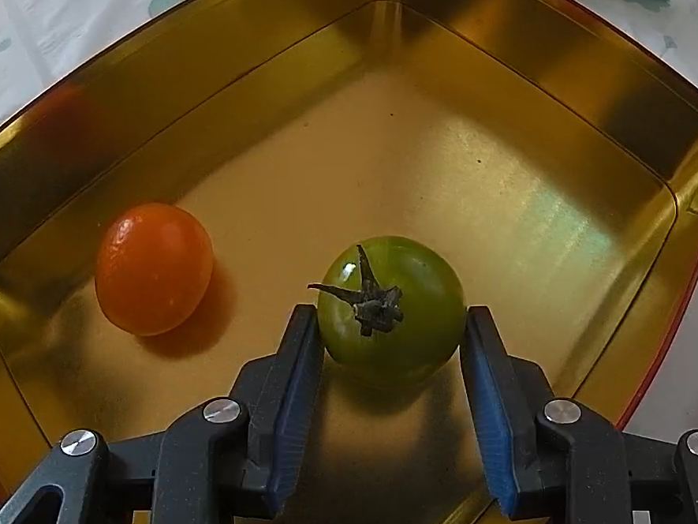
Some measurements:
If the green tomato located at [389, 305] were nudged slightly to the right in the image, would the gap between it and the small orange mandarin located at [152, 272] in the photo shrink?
no
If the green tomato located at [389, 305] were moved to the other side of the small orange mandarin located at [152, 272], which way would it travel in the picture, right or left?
left
